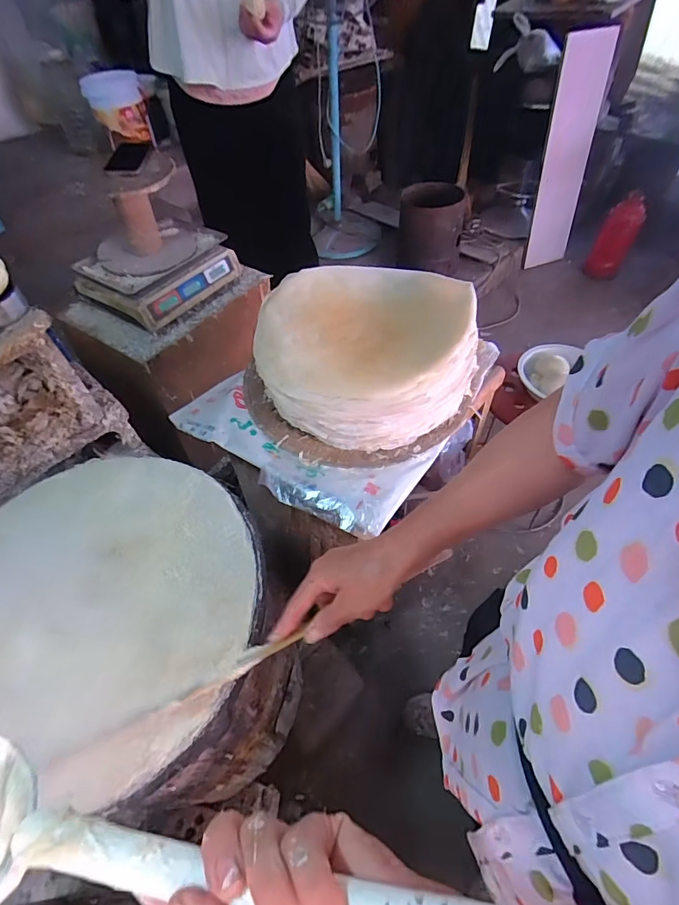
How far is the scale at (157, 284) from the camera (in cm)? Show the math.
Endpoints: (102, 305), (214, 231)
Real size ≈ 35.2 cm
Size in pixels = √((214 − 102)² + (305 − 231)²) = 134 px
Focal length ≈ 450 px
Depth = focal length × real size / size in pixels = 450 × 35.2 / 134 = 118.2 cm
